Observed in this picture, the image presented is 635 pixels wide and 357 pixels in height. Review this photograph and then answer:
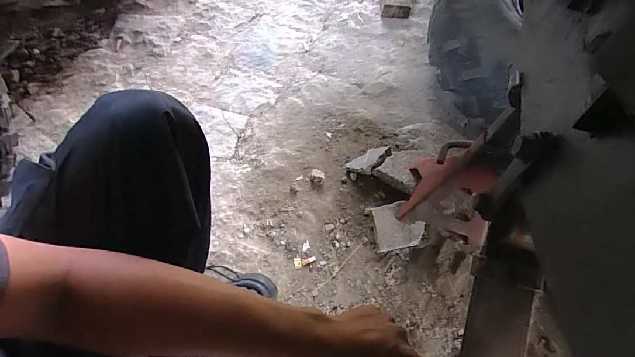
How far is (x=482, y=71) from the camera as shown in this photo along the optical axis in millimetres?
758

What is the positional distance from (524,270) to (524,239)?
40 mm

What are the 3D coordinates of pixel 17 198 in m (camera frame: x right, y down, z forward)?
(-0.321, 0.021, 0.365)

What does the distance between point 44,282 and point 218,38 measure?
969 mm

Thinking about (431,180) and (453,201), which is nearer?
(431,180)

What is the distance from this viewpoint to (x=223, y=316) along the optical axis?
0.312 meters

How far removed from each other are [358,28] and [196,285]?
102.0cm

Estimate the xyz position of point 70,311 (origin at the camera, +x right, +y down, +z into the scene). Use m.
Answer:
(-0.195, 0.105, 0.270)

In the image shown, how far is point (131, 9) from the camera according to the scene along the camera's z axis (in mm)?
1119

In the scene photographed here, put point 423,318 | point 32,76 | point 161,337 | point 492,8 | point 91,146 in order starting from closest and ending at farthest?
point 161,337 < point 91,146 < point 423,318 < point 492,8 < point 32,76

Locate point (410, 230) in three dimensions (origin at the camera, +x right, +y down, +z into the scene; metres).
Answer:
(0.195, 0.109, 0.720)

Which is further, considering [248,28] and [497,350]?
[248,28]

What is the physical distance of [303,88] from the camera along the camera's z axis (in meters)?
0.980

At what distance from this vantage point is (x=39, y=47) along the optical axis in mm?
1021

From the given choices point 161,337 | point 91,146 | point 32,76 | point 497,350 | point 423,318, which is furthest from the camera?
point 32,76

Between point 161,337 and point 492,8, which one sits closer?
point 161,337

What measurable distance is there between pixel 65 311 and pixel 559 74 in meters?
0.495

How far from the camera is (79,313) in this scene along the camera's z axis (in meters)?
0.273

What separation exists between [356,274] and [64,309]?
527 mm

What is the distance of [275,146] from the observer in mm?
886

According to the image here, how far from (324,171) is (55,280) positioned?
629mm

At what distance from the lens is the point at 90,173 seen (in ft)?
1.123

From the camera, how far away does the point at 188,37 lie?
106.6cm
